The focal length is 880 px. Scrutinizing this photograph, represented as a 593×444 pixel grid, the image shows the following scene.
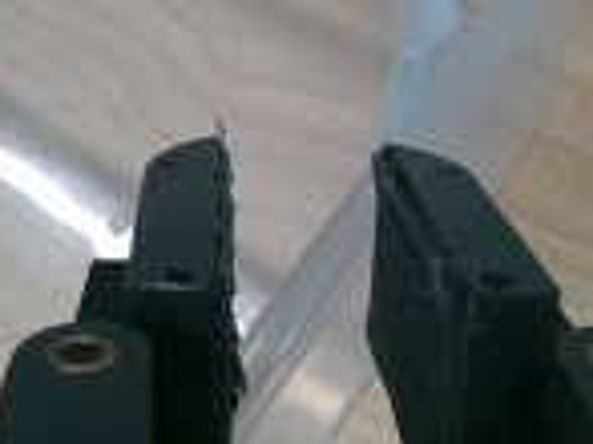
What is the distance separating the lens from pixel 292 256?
21.6 cm

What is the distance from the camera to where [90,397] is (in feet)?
0.21

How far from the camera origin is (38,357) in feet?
0.23

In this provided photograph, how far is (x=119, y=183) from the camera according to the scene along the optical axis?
230mm

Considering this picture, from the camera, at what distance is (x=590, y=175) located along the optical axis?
22.1cm

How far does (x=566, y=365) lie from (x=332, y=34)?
18.6 cm

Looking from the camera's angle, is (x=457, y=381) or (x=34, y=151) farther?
(x=34, y=151)

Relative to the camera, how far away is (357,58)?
0.794ft

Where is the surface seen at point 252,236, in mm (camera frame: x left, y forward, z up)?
(11, 220, -3)

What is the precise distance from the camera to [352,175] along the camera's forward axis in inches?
8.88

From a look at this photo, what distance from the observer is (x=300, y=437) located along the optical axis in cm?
19.8

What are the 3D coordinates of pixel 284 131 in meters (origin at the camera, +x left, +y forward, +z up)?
(0.004, 0.233, 0.024)

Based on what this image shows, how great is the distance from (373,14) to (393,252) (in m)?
0.17

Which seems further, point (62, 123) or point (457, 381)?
point (62, 123)

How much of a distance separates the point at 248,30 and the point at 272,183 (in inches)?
2.03

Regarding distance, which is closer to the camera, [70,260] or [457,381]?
[457,381]

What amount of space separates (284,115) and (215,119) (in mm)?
19

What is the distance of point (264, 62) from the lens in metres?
0.24

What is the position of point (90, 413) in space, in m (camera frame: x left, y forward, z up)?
(0.015, 0.064, -0.014)
